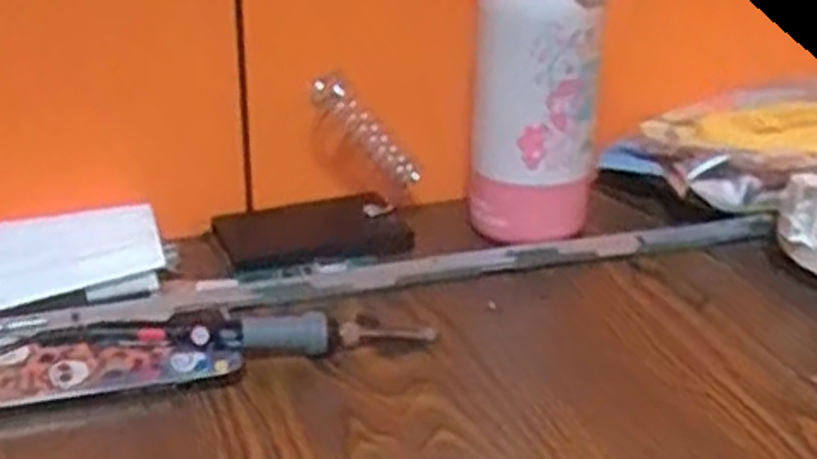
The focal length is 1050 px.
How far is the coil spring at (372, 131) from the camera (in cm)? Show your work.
Opposite edges: (315, 78), (410, 187)
Actual size ≈ 8.5 cm
Size in the image = √((410 - 315)² + (187 - 78)²) = 145 px
Depth = focal length × actual size / size in the image = 1050 × 8.5 / 145 = 61.6 cm
